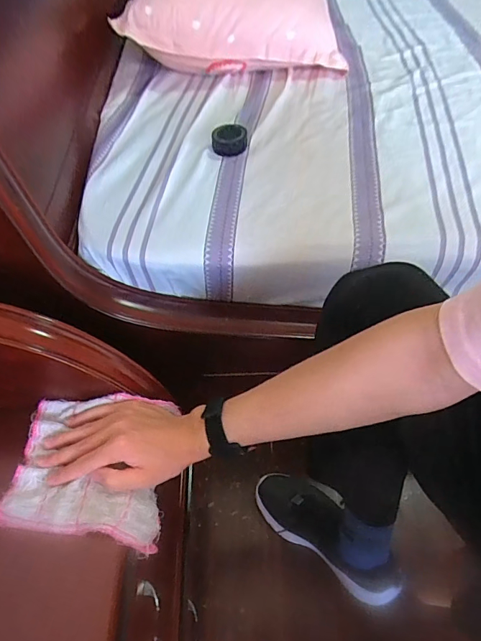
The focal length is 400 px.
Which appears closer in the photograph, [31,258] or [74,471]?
[74,471]

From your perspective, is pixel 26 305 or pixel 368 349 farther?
pixel 26 305

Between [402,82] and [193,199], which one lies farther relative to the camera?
[402,82]

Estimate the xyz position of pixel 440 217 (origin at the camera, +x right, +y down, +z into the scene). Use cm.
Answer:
(27.5, -12.5, 63.8)

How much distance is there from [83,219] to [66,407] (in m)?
0.342

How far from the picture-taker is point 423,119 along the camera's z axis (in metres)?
0.825

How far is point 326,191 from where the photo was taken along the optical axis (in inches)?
27.12

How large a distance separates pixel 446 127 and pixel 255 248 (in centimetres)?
43.1

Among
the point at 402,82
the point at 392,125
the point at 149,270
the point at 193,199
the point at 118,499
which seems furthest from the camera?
the point at 402,82

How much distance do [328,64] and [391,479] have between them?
2.652 feet

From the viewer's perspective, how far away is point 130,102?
0.905m

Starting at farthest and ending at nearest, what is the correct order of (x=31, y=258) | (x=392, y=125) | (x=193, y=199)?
(x=392, y=125)
(x=193, y=199)
(x=31, y=258)

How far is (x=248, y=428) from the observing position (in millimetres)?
383

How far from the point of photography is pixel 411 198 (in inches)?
26.62

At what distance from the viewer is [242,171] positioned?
0.730m

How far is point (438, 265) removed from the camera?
0.614 meters

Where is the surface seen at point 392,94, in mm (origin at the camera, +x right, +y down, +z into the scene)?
(267, -377, 877)

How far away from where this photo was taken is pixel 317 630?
1.920ft

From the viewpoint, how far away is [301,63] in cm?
94.5

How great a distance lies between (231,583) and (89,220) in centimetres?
64.9

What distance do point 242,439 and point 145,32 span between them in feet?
2.689

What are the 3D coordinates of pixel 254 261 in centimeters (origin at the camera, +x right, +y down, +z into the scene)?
(1.5, -6.8, 60.9)

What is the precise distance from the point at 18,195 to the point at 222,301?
0.302 metres
